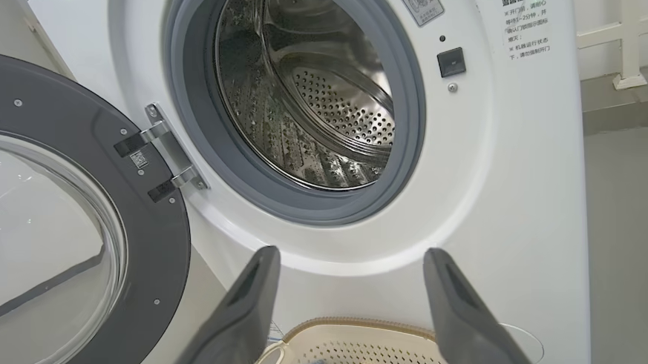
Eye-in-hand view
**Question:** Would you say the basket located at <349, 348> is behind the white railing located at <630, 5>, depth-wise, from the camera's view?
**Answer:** No.

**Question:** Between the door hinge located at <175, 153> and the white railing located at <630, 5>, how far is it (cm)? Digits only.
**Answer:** 105.9

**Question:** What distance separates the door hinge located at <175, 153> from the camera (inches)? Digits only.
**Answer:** 20.6

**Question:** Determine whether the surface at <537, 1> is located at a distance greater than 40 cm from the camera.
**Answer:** No.

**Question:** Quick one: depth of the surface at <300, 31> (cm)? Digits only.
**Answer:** 69.4

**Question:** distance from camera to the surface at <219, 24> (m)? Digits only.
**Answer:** 0.475

